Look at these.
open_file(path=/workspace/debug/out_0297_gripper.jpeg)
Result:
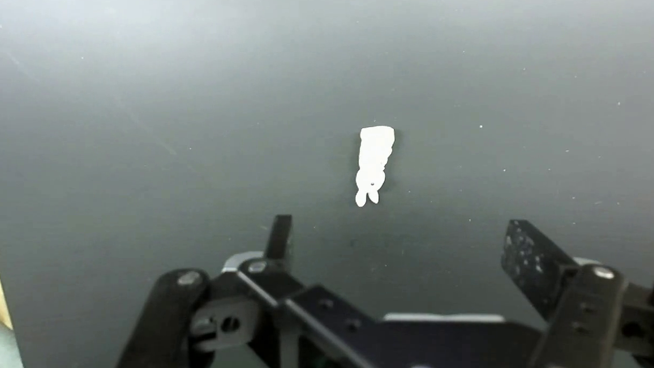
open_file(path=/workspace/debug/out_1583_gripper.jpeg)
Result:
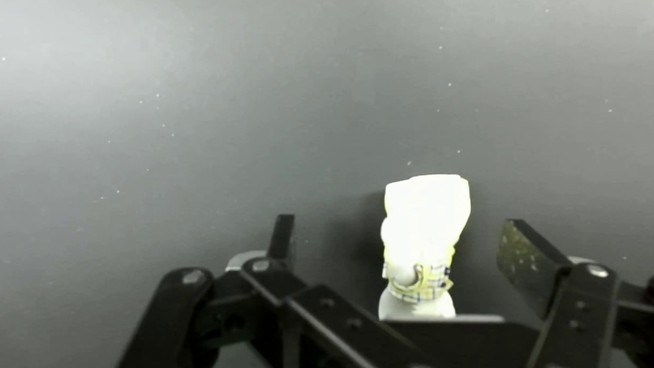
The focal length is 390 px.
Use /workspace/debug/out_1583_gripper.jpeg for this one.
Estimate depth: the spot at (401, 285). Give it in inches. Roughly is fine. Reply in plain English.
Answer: The spot at (401, 285) has a depth from the camera of 7 in.
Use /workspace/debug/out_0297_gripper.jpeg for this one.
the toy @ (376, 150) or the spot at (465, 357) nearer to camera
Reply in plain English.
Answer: In the depth comparison of the toy @ (376, 150) and the spot at (465, 357), the closer one is the spot at (465, 357).
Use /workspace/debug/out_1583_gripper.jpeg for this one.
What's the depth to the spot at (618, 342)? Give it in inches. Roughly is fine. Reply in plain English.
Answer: The photo places the spot at (618, 342) at a depth of 5 in.
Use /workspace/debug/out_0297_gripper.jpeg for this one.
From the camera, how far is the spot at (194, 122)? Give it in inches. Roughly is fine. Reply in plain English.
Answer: The estimated depth of the spot at (194, 122) from the camera is 20 in.
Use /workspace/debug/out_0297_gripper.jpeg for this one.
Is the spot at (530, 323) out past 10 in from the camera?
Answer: yes
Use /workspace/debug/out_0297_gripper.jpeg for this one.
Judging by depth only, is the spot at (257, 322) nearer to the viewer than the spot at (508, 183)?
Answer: yes
